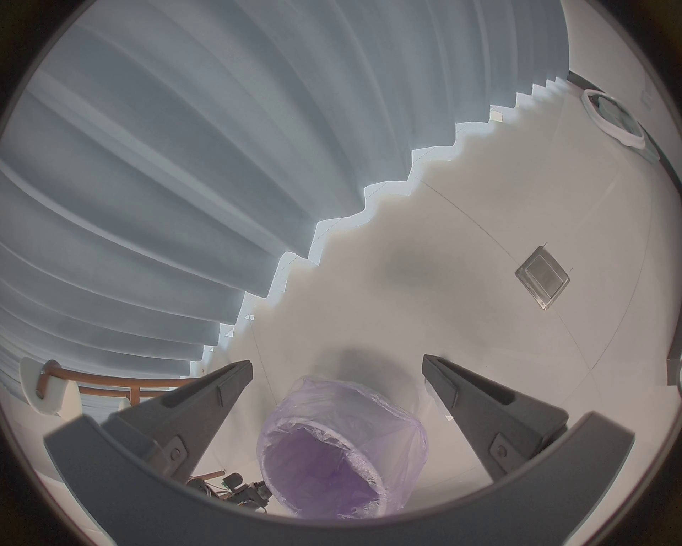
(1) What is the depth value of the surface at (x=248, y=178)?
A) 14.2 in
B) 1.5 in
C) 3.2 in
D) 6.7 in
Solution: A
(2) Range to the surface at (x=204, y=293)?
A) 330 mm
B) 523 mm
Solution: B
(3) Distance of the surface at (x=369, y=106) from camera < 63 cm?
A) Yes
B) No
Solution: A
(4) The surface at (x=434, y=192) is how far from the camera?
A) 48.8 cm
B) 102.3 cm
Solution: A
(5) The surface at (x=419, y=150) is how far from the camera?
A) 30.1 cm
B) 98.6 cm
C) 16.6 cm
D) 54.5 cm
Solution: D
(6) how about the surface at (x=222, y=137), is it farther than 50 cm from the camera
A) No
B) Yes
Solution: A
